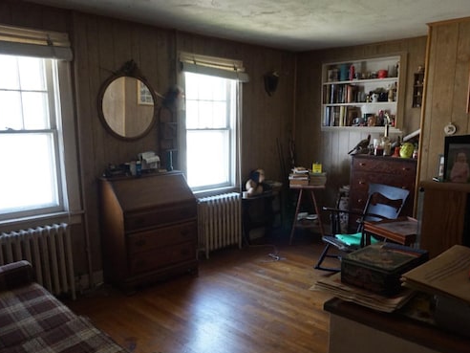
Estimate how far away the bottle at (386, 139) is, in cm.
448.0
